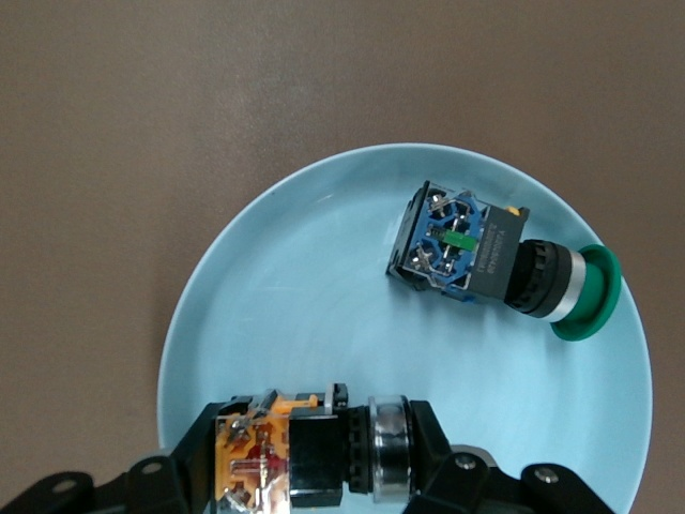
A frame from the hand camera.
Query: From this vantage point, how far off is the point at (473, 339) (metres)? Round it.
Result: 0.17 metres
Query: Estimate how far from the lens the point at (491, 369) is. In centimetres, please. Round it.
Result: 17 centimetres
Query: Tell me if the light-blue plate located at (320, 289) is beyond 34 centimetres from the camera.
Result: No
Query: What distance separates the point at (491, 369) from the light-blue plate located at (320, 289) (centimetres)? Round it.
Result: 8 centimetres
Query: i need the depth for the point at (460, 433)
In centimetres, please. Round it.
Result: 17 centimetres
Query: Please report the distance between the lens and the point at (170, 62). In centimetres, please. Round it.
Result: 17 centimetres
